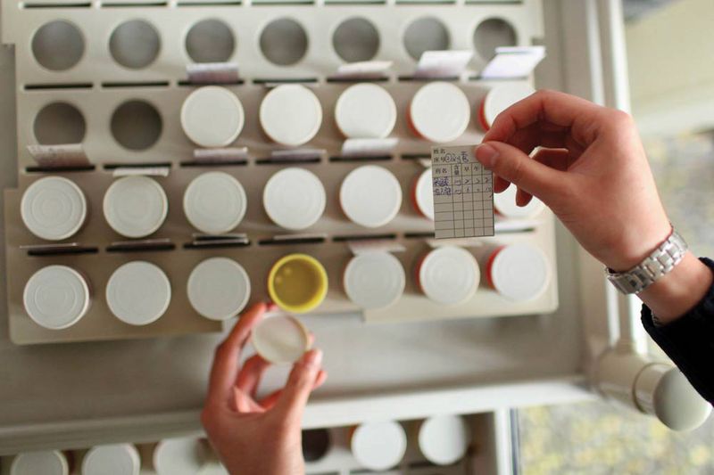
**Question:** Tell me how wide the white plastic lid seen at (53, 208) is. (Unit: metres)
**Answer:** 0.050 m

**Question:** What width must the gripper clear to close on the white lid on cup seen at (138, 292), in metres?
**Answer:** 0.051 m

**Question:** Looking at this photo, what's the depth of the white plastic lid seen at (53, 208), in metres?
**Answer:** 0.660 m

**Question:** How wide is the paper card seen at (460, 193), for grasping purposes, in metres?
**Answer:** 0.037 m

**Question:** What would the paper card seen at (460, 193) measure tip to tip, in metres?
**Answer:** 0.056 m

**Question:** Can you estimate how wide the white plastic cup seen at (56, 297) actually is, in metres?
**Answer:** 0.050 m

**Question:** Which object has the greater depth, the paper card seen at (460, 193) or the white lid on cup seen at (138, 292)?
**Answer:** The white lid on cup

